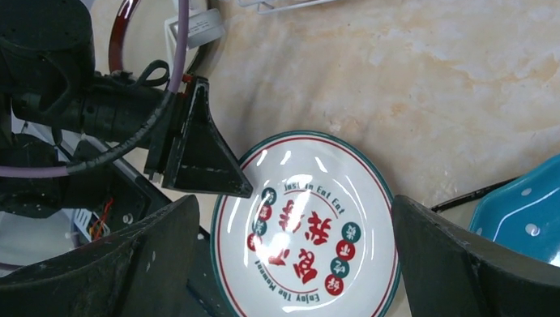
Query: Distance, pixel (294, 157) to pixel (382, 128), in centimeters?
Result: About 8.9 centimeters.
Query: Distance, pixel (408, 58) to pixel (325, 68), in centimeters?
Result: About 8.3 centimeters.
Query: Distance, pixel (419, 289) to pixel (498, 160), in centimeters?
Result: About 19.0 centimeters.
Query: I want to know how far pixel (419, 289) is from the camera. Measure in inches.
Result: About 4.4 inches.
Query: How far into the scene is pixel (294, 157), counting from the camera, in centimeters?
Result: About 34.2 centimeters.
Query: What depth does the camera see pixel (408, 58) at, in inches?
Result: About 11.9 inches.
